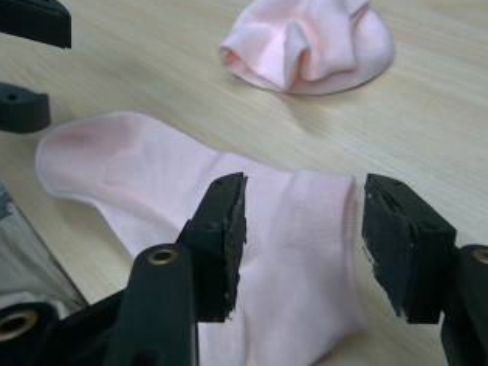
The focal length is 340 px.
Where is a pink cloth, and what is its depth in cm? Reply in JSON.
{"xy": [309, 45], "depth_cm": 17.2}
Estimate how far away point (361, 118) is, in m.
0.173
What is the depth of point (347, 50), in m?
0.168
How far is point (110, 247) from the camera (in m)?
0.178
